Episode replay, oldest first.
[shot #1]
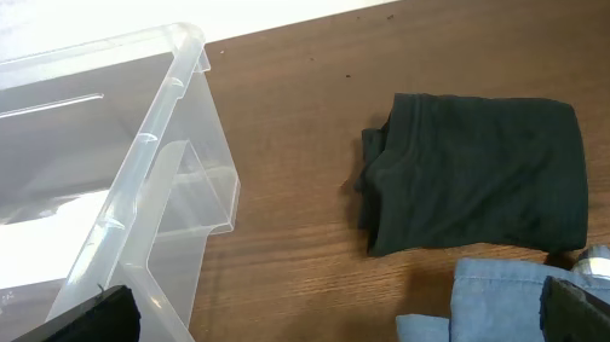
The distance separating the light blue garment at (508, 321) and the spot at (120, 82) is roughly 302 mm.
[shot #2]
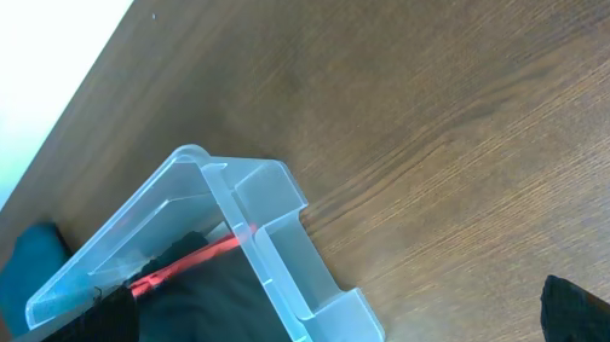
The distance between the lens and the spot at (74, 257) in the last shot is 453 mm.
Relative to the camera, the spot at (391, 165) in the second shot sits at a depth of 389 mm.
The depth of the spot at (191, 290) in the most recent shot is 461 mm.
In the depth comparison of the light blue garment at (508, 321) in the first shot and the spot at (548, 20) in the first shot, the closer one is the light blue garment at (508, 321) in the first shot.
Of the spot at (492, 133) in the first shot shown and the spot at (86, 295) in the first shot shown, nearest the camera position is the spot at (86, 295) in the first shot shown.
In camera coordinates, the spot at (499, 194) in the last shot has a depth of 341 mm.
